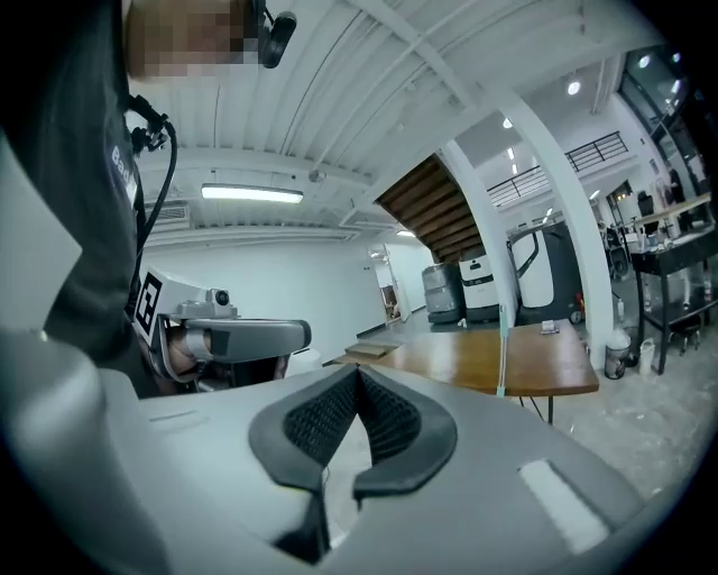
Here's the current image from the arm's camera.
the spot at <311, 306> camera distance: 3.02 m.
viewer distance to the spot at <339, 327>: 3.25 m.
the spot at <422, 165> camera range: 2.06 m.
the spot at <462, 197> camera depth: 2.30 m.
